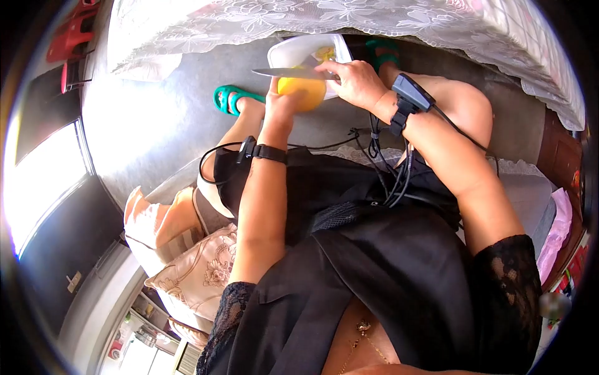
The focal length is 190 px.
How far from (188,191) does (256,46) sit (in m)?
0.616

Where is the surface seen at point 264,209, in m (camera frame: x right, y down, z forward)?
(-0.068, 0.042, 0.329)

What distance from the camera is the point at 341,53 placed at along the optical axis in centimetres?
42.2

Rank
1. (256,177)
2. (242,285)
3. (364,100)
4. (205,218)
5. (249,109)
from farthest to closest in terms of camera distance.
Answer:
(249,109) → (205,218) → (256,177) → (364,100) → (242,285)

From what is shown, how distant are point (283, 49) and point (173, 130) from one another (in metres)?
0.807

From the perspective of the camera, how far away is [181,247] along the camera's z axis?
473 mm

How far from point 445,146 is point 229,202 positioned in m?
0.398

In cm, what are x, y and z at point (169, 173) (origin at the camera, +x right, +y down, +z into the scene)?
(-88.3, -8.3, 103.1)

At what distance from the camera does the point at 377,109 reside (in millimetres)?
293

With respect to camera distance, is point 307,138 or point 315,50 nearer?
point 315,50

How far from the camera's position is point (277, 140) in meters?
0.358

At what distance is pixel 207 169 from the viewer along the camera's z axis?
35.5cm

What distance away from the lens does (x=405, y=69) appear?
0.588 m

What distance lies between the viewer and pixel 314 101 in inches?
15.24

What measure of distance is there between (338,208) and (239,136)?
1.100 feet

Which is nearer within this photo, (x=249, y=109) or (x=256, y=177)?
(x=256, y=177)

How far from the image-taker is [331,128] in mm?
758

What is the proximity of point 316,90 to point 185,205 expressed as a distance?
0.456 metres

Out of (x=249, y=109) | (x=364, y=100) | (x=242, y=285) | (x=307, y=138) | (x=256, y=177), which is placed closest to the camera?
(x=242, y=285)

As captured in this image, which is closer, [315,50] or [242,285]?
[242,285]

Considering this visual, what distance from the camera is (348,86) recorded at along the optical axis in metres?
0.289

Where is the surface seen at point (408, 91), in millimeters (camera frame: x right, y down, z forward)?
(156, -141, 229)

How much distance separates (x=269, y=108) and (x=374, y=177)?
0.827 ft
